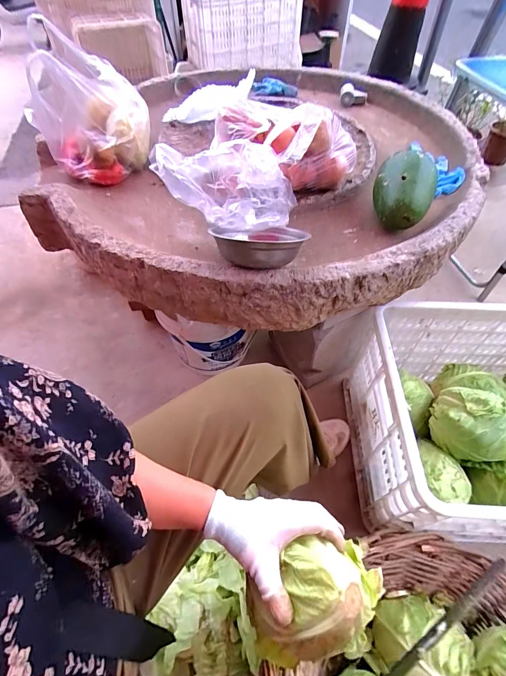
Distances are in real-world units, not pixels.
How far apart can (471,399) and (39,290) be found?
160.6 cm

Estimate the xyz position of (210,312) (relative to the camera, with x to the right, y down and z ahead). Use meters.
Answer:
(-0.078, -0.047, 0.618)

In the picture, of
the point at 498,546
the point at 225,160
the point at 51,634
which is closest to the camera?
the point at 51,634

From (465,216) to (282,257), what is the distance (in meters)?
0.36

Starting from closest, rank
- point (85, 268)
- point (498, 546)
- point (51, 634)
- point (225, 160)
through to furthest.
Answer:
point (51, 634) → point (225, 160) → point (498, 546) → point (85, 268)

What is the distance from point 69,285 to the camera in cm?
146.0

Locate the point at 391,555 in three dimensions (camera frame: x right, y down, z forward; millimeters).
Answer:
(250, 392, 604)

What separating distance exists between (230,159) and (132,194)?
0.39 meters

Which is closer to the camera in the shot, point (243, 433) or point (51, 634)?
point (51, 634)

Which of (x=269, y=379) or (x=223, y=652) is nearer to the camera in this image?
(x=269, y=379)

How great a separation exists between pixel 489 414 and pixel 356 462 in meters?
0.32

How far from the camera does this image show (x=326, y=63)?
2269 millimetres

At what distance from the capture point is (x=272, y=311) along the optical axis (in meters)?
0.58

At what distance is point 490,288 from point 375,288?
817 millimetres

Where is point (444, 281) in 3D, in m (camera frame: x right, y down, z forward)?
(0.683, -0.202, 1.191)

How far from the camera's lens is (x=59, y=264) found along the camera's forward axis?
5.162 ft

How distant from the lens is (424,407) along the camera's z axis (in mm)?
753

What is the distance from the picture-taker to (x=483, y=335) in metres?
0.81

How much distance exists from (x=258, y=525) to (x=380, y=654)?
0.44 metres

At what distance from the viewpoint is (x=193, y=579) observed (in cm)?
65.3

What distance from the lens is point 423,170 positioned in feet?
1.92

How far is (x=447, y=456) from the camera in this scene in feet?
2.30
